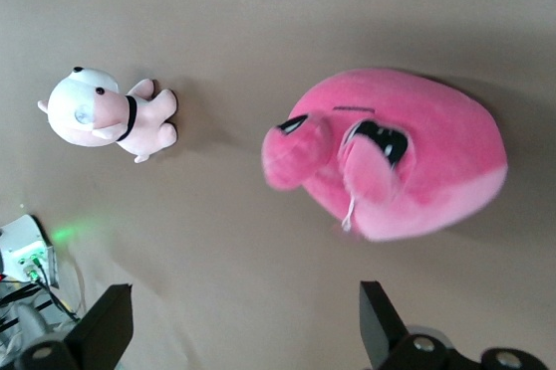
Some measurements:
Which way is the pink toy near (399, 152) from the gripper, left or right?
Right, no doubt.
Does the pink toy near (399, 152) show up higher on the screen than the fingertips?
Yes.
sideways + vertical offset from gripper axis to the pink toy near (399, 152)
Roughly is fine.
It's 9 centimeters to the right and 5 centimeters up in the gripper's frame.
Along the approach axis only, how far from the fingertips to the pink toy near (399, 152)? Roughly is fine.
8 centimeters more.
